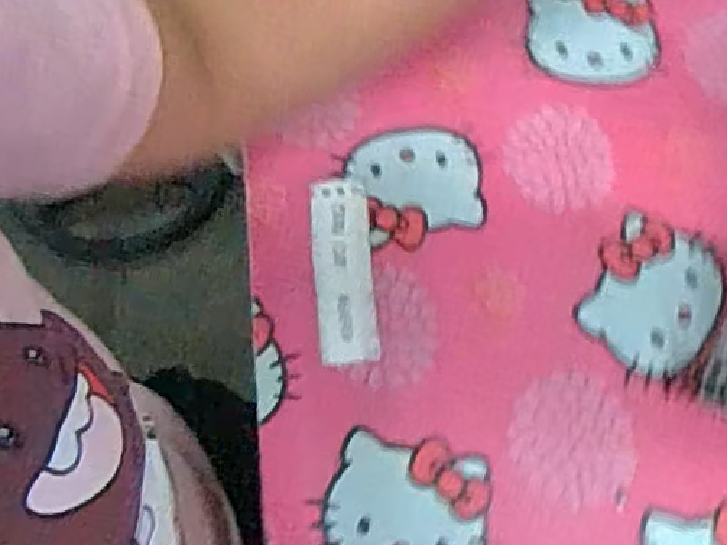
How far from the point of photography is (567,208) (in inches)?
18.05

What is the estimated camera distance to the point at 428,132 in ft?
1.57

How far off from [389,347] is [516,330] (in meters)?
0.07

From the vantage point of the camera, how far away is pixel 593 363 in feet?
1.39

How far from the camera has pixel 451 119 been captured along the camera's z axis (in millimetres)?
481

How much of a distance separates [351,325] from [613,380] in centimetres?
13.9

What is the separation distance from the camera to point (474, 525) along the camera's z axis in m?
0.40

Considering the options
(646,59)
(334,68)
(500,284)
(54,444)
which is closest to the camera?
(54,444)

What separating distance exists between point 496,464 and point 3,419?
0.786 ft

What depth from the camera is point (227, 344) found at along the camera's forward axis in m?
0.50

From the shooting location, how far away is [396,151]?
1.557 feet

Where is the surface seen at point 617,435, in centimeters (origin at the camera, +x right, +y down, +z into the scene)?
(12.8, 8.2, 40.8)

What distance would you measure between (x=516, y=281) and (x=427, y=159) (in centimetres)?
8.9

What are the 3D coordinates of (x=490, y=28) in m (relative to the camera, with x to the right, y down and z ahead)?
(0.079, -0.151, 0.507)

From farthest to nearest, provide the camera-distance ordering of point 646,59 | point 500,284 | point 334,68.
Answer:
point 646,59
point 500,284
point 334,68

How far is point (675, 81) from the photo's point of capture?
1.601 feet

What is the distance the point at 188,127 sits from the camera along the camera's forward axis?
40.3 cm

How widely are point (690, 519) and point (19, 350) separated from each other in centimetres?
31.1

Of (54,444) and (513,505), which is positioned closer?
(54,444)

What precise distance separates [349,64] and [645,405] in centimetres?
22.7

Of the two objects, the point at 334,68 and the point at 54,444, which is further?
the point at 334,68

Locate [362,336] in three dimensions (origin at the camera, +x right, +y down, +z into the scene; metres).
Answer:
(-0.001, 0.034, 0.435)

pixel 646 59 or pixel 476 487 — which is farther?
pixel 646 59
